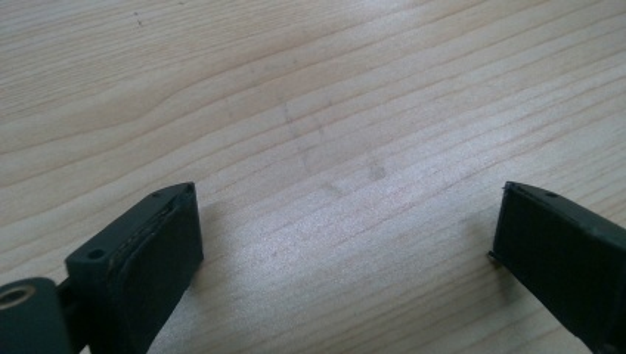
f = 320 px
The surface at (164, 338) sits 91 mm from the camera.
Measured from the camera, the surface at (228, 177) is 108 mm away.
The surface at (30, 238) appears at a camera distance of 101 mm.
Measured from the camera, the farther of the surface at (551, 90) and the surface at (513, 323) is the surface at (551, 90).
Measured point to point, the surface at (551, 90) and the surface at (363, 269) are 97 mm apart.
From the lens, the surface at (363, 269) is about 97 mm away.
